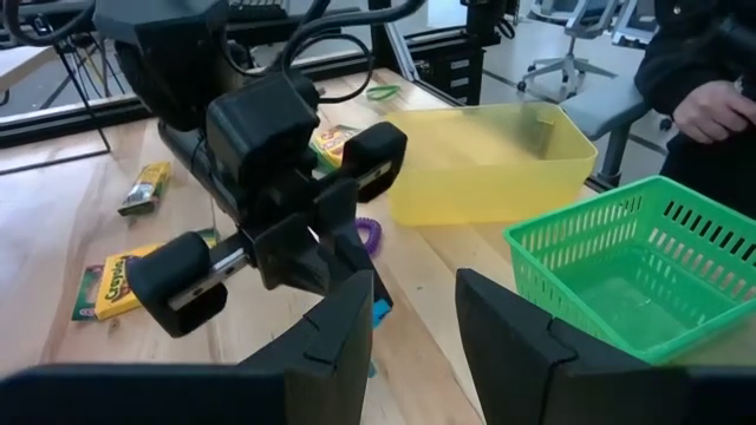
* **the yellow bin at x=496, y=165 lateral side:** right
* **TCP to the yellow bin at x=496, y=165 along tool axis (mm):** 216
